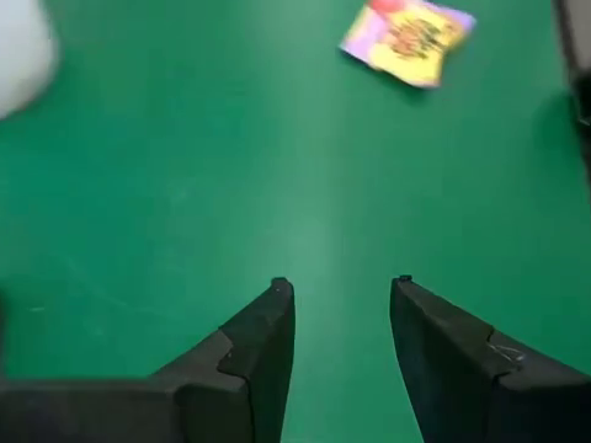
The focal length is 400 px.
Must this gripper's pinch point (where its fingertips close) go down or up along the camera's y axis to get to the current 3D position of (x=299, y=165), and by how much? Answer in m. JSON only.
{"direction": "up", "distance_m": 0.059}

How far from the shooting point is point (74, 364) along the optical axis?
0.759ft

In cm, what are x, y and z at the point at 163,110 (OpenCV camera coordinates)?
(-9.3, -7.8, 28.3)

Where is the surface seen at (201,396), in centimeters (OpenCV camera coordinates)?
(-1.0, 1.8, 4.0)

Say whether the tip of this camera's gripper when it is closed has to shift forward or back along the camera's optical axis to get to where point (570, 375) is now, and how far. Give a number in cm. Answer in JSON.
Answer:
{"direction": "back", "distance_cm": 5.3}

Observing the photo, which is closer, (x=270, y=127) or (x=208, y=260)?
(x=208, y=260)

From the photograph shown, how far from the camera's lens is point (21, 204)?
0.834 feet

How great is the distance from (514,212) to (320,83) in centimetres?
17.3

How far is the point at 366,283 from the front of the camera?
0.860 ft

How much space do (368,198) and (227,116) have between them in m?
0.116

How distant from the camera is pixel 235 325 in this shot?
0.252ft

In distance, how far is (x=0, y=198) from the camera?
0.834 feet

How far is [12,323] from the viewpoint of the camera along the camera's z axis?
0.235 meters

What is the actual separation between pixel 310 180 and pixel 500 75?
0.190m

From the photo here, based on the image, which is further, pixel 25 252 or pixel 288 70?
pixel 288 70

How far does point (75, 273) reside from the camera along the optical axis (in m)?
0.246

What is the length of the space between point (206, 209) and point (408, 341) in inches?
7.78

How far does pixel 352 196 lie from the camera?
0.914ft

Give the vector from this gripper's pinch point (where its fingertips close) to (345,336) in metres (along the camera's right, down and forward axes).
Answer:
(0.018, 0.053, 0.142)

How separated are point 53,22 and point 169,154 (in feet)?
0.448

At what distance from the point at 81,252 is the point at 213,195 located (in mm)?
88

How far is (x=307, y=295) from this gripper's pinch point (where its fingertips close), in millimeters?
150

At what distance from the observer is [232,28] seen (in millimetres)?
310

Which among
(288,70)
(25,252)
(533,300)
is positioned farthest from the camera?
(288,70)

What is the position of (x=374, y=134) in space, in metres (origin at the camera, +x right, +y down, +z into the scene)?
(0.059, -0.064, 0.295)

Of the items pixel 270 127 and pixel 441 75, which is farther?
pixel 441 75

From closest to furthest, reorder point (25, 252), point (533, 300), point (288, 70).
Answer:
point (25, 252) → point (533, 300) → point (288, 70)
